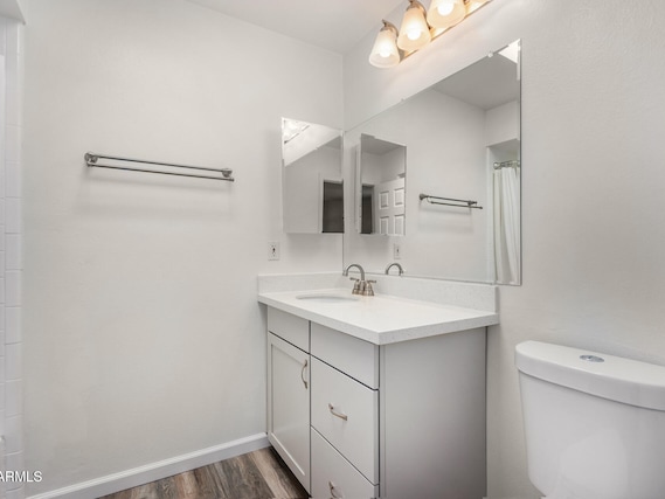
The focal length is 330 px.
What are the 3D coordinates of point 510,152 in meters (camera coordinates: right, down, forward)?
(0.65, -0.36, 1.21)

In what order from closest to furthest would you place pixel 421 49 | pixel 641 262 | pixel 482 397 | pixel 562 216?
pixel 641 262 → pixel 562 216 → pixel 482 397 → pixel 421 49

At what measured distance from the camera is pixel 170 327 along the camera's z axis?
1.61 metres

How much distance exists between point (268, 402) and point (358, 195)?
4.23ft

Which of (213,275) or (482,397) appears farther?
(213,275)

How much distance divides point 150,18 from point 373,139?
1247 mm

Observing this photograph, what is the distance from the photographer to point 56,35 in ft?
4.60

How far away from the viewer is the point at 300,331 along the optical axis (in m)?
1.45

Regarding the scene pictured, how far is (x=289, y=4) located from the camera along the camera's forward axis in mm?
1696

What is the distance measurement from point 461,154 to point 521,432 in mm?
1078

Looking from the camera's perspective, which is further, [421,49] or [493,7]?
[421,49]

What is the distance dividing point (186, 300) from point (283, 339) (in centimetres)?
52

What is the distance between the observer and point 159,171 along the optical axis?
62.4 inches

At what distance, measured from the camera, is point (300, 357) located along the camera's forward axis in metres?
1.44

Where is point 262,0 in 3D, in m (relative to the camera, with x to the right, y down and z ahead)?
(-0.35, -1.26, 1.67)

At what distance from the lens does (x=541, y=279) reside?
43.8 inches

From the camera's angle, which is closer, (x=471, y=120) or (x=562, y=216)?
(x=562, y=216)

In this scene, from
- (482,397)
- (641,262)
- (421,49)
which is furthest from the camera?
(421,49)

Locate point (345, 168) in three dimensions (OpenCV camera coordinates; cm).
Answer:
(8, -51, 209)

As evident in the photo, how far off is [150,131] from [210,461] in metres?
1.65

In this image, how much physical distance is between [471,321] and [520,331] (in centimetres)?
17

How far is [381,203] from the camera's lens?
1.84 metres

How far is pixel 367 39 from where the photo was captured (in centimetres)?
194
